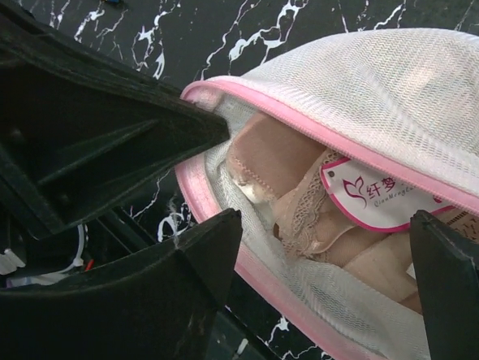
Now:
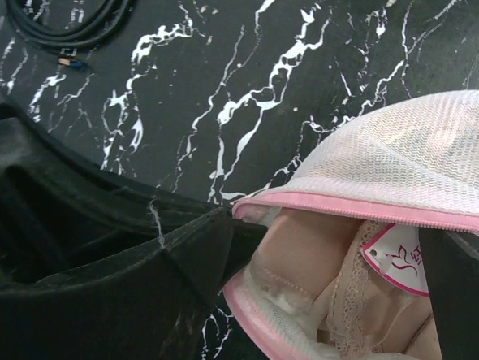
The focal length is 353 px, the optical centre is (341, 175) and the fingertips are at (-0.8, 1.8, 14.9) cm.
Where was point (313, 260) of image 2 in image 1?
[280, 164]
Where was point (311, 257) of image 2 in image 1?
[279, 160]
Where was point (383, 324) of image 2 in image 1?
[329, 237]
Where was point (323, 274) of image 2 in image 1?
[288, 178]
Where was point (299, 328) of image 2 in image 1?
[257, 218]
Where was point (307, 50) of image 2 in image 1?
out of view
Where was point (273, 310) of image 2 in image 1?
[239, 196]
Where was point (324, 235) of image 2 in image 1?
[290, 142]
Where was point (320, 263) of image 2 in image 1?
[286, 169]
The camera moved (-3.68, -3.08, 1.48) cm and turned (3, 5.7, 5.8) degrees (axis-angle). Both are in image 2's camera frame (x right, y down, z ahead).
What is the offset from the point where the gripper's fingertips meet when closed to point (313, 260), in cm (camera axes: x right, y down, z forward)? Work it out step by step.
Match in image 1: (280, 164)
Lens distortion: small
Corrected for the turn = (280, 164) rotated by (-3, -5.7, -5.8) degrees = (243, 191)
Disparity in x = 243 − 313 = -70 px
Pixels from centre = 243 − 341 = -98 px
Depth = (focal length × move right − pixels from centre × move ahead) / disparity = (353 × (-3.68) − (-98) × 1.48) / (-70) = (-1299.04 − (-145.04)) / (-70) = -1154 / (-70) = 16.5 cm
Right of the camera = (x − centre x) × depth / focal length = (313 − 341) × 16.5 / 353 = -1.3 cm
Down from the camera = (y − centre y) × depth / focal length = (260 − 175) × 16.5 / 353 = 4.0 cm
Offset = (right, down, depth) − fingertips = (-1.3, 4.0, 16.5) − (-0.8, 1.8, 14.9) = (-0.5, 2.2, 1.6) cm
Between the fingers? no
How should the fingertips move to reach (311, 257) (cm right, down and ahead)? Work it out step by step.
Match in image 1: (279, 160)
Lens distortion: small
Corrected for the turn = (279, 160) rotated by (-3, -5.7, -5.8) degrees = (242, 187)
Disparity in y = 187 − 257 = -70 px
Pixels from centre = 187 − 175 = 12 px
Depth = (focal length × move down − pixels from centre × move ahead) / disparity = (353 × (-3.08) − 12 × 1.48) / (-70) = (-1087.24 − 17.76) / (-70) = -1105 / (-70) = 15.8 cm
Right of the camera = (x − centre x) × depth / focal length = (311 − 341) × 15.8 / 353 = -1.3 cm
Down from the camera = (y − centre y) × depth / focal length = (257 − 175) × 15.8 / 353 = 3.7 cm
Offset = (right, down, depth) − fingertips = (-1.3, 3.7, 15.8) − (-0.8, 1.8, 14.9) = (-0.5, 1.9, 0.9) cm
Between the fingers? no
